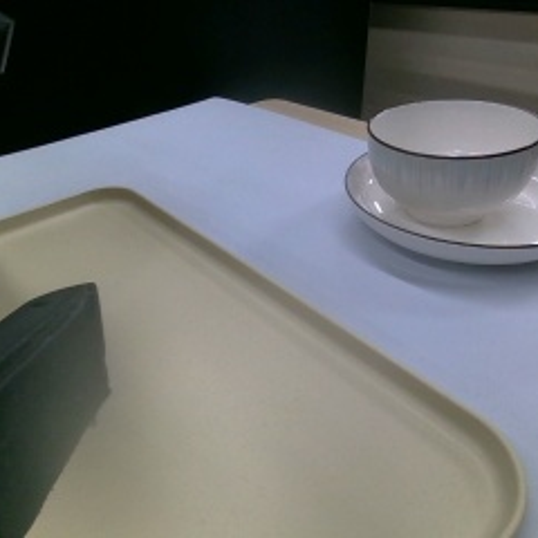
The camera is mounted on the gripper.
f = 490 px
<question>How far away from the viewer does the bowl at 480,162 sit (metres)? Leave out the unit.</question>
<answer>0.277</answer>
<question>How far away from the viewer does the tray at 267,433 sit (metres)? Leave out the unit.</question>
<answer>0.212</answer>
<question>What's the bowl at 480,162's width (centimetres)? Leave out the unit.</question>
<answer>10.0</answer>
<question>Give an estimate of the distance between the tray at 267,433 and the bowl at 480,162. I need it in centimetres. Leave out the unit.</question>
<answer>18.9</answer>
